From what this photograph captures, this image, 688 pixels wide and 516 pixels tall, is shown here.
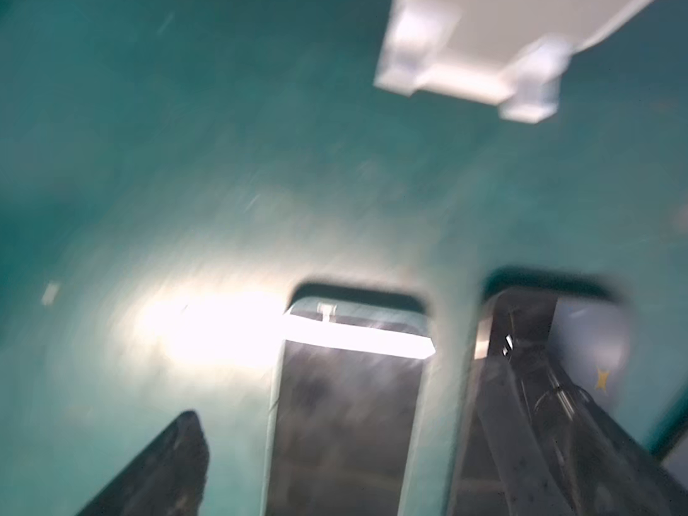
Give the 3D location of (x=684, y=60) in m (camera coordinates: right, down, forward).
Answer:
(0.148, -0.080, 0.165)

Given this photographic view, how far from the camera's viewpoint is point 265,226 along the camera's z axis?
198 millimetres

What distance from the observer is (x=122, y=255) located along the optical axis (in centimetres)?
20.5

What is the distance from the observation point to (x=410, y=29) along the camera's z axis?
0.460ft

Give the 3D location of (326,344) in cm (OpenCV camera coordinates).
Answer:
(-0.7, 3.7, 21.2)

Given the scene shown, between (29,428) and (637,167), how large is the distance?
317mm

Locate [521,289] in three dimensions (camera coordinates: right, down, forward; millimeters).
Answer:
(84, 13, 197)

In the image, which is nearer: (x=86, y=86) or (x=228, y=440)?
(x=86, y=86)

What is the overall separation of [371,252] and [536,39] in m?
0.107

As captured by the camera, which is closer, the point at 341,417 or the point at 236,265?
the point at 236,265

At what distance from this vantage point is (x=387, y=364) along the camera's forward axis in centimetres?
21.5

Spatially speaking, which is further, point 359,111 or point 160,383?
point 160,383

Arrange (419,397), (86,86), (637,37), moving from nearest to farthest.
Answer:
(637,37) → (86,86) → (419,397)

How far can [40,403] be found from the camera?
23.1 centimetres

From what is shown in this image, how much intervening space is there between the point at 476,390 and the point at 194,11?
0.209 meters

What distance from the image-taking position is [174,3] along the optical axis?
0.171m

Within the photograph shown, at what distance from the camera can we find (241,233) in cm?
19.9

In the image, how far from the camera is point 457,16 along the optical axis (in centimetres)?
12.5

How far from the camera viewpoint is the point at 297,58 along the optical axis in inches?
6.88

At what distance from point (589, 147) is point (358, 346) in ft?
0.452

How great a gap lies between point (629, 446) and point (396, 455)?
165mm

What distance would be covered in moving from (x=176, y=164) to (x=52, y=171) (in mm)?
55

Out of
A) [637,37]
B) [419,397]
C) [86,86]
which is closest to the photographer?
[637,37]
